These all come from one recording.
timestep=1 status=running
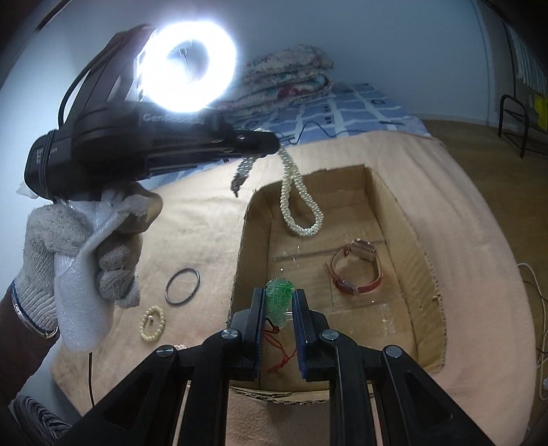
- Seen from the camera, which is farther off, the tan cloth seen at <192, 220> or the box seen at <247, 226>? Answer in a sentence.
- That's the tan cloth.
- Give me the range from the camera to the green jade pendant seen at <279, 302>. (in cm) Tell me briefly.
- Depth: 12 centimeters.
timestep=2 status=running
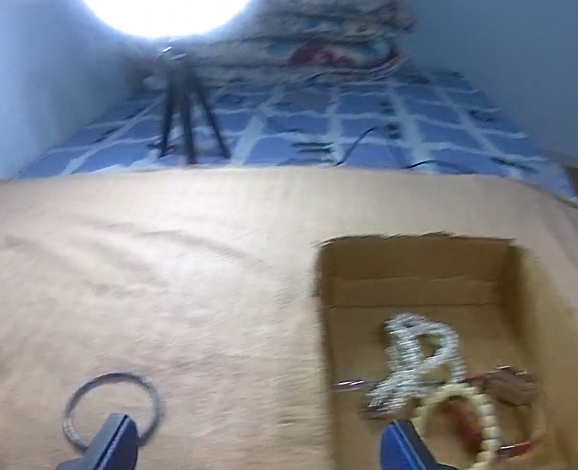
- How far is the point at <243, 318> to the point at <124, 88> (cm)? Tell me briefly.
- Around 102 centimeters, point to point.
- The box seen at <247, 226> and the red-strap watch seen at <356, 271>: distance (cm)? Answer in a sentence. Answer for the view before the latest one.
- They're about 14 centimeters apart.
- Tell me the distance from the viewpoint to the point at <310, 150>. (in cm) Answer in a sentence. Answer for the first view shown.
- It's 46 centimeters away.
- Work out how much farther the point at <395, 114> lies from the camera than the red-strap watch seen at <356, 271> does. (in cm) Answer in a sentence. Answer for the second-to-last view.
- The point at <395, 114> is 32 centimeters farther back.
